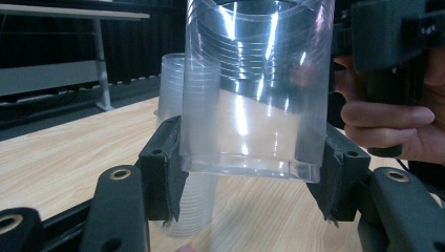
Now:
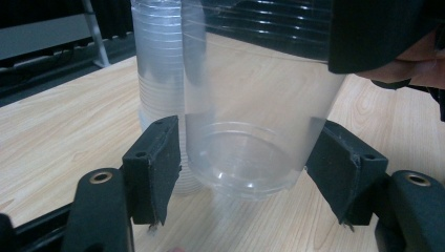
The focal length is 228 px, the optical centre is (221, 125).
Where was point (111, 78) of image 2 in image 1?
[119, 119]
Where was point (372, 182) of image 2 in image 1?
on the gripper
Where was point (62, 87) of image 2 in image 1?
[71, 124]
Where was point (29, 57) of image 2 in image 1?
[34, 94]
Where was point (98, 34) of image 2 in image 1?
[105, 78]
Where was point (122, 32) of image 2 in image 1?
[127, 78]
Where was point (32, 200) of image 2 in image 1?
hidden
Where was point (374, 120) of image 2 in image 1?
hidden
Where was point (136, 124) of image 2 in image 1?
hidden
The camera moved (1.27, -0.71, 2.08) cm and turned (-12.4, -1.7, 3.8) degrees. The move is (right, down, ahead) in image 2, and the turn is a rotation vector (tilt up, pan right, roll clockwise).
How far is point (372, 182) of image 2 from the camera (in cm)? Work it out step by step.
In image 1: it moves with the camera, so can't triangulate
Depth by eye ≈ 7.3 cm
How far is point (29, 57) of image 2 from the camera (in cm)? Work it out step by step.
In image 1: (34, 94)
Lens distortion: small
Corrected for the turn = (34, 94) rotated by (12.4, 1.7, -3.8) degrees = (33, 56)
Parallax in x = 33 - 29 = 4 px, too small to triangulate
Depth by eye ≈ 172.5 cm
